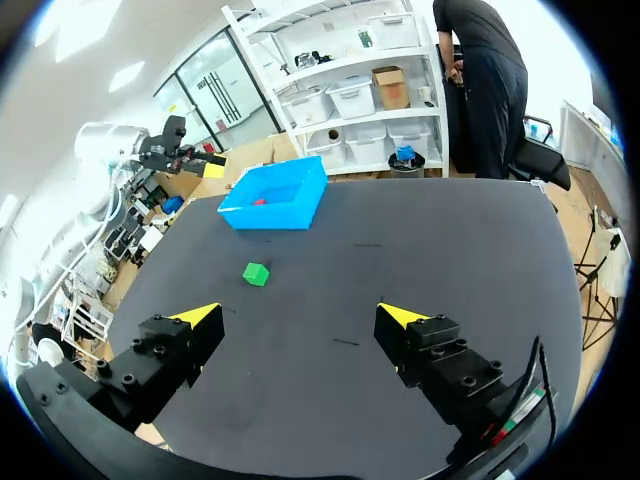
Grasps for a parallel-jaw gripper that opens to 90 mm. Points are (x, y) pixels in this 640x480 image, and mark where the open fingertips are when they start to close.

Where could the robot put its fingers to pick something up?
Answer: [[248, 296], [267, 259]]

